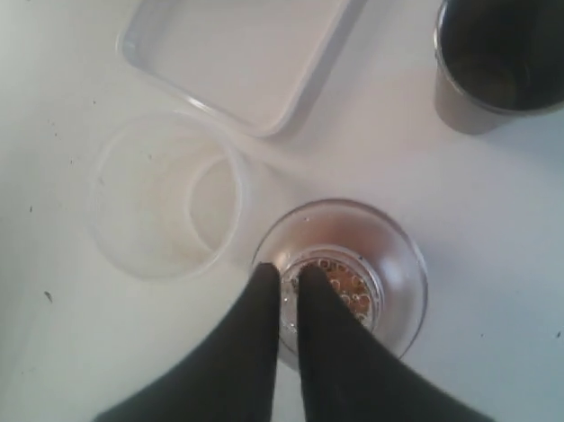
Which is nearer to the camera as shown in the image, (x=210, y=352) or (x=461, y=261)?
(x=210, y=352)

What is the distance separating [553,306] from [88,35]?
0.473m

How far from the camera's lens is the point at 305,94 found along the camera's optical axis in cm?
38.1

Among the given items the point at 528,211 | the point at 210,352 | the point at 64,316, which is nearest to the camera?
the point at 210,352

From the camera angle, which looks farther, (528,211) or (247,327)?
(528,211)

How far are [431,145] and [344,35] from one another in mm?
119

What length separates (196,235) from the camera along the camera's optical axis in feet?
1.305

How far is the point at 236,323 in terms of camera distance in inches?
3.46

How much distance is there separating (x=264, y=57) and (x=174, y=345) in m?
0.268

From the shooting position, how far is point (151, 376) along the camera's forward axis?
403 millimetres

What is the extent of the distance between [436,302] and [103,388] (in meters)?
0.302

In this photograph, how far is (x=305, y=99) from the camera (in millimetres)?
381

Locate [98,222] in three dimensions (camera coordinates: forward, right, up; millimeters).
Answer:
(281, -115, -7)

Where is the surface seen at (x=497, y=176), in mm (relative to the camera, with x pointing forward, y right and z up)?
(344, 167, 27)

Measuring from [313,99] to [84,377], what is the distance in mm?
328

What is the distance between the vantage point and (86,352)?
0.420 metres

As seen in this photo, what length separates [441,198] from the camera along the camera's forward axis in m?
0.353

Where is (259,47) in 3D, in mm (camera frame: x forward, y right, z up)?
(392, -20, 147)

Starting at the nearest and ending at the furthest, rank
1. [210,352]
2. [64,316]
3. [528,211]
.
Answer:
[210,352] < [528,211] < [64,316]

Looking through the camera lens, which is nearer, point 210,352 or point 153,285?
point 210,352

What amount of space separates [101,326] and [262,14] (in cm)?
32.0

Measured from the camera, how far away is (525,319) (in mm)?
337

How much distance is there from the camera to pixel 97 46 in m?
0.433
